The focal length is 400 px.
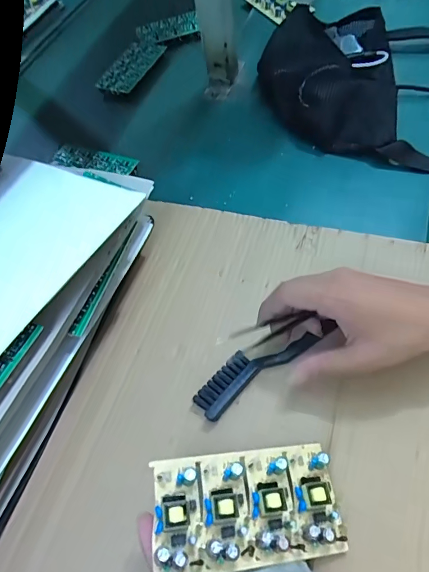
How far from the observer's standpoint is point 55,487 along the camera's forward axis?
34.3 centimetres

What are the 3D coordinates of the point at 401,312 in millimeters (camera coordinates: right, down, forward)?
(142, 20, 304)

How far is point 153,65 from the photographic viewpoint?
66.9cm

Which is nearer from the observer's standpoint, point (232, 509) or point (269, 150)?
point (232, 509)

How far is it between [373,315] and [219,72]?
45.8 cm

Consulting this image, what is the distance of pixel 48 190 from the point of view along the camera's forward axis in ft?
1.331

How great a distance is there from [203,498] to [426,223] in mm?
422

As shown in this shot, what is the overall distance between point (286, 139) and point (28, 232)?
0.338 metres

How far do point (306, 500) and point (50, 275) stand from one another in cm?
29.1

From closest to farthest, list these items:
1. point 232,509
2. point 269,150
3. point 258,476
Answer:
1. point 232,509
2. point 258,476
3. point 269,150

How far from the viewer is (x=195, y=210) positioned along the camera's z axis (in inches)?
18.95

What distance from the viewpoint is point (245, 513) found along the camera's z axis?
28.2 cm

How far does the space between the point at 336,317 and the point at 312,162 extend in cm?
27.5

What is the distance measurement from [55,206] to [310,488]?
1.111 ft

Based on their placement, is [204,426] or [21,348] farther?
[204,426]

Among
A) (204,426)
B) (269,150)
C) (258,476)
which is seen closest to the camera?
(258,476)

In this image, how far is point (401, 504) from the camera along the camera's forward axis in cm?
31.5

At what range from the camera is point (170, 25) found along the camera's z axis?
0.710m

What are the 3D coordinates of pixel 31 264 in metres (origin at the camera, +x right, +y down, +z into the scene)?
(-0.179, -0.021, 0.389)

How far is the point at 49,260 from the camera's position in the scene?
1.260 feet

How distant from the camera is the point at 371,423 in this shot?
33.9cm

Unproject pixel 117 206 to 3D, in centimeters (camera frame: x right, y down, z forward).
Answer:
(-9.1, -7.4, 37.2)

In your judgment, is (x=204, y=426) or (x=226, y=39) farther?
(x=226, y=39)
